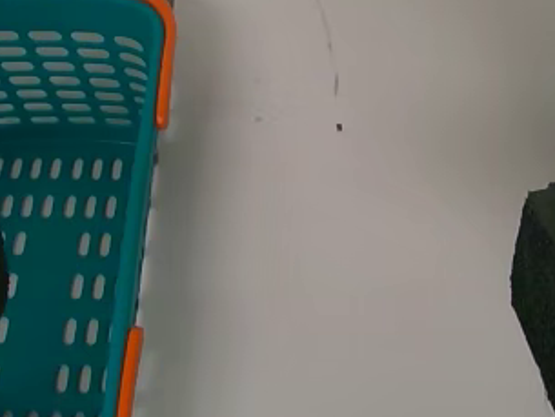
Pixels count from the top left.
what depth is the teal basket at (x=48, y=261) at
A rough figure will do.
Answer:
approx. 61 cm
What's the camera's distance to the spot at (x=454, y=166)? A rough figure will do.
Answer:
approx. 49 cm
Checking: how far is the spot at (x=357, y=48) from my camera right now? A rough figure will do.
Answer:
approx. 52 cm
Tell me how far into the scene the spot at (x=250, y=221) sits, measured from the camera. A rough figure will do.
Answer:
approx. 47 cm
